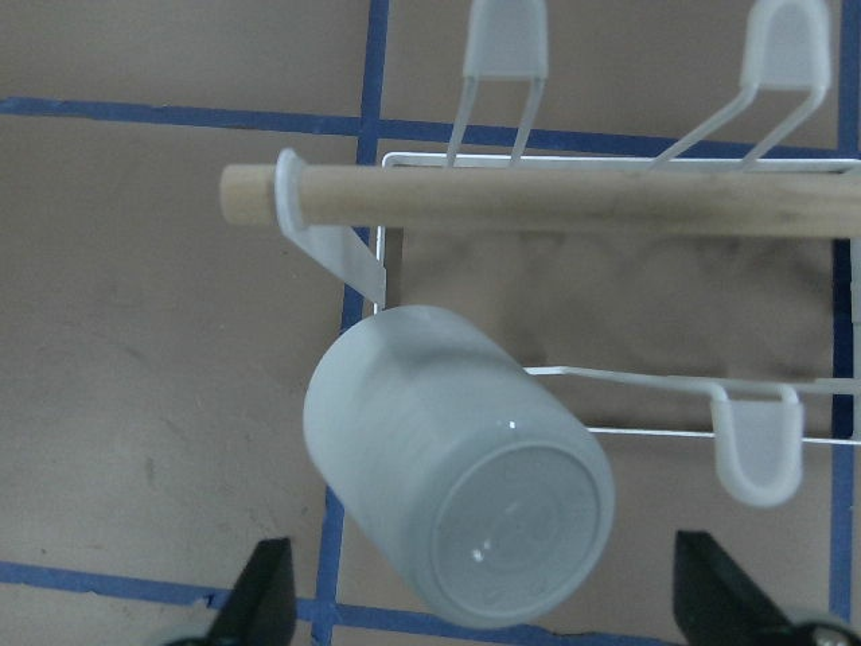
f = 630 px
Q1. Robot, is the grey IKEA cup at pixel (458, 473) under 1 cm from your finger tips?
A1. no

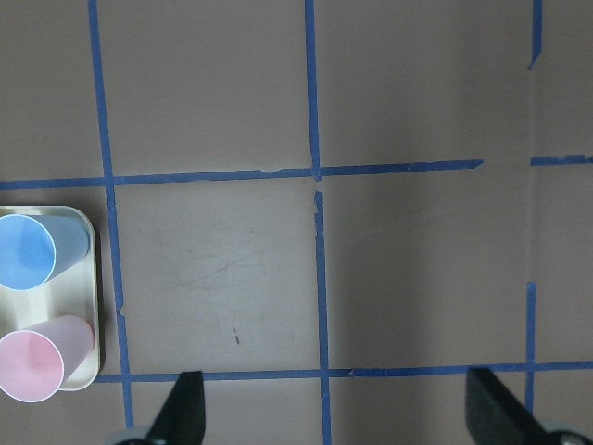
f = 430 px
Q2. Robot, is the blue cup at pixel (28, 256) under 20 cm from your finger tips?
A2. no

